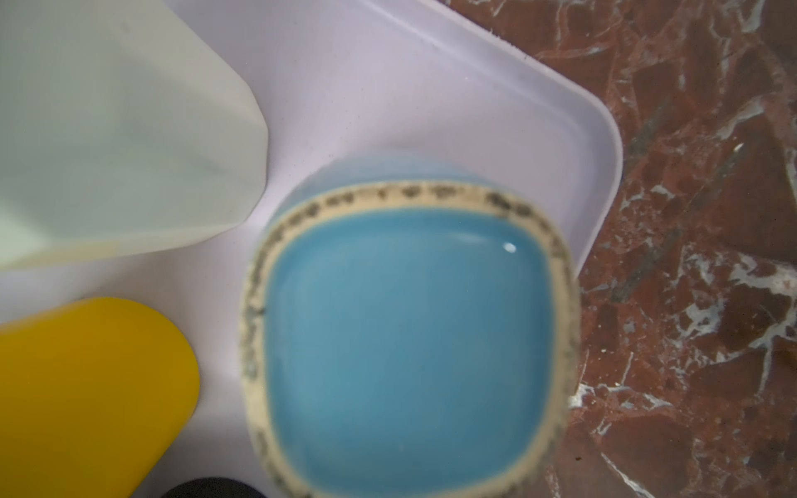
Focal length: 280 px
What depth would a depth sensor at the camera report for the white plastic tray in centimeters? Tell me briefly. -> The camera sees the white plastic tray at a depth of 13.1 cm.
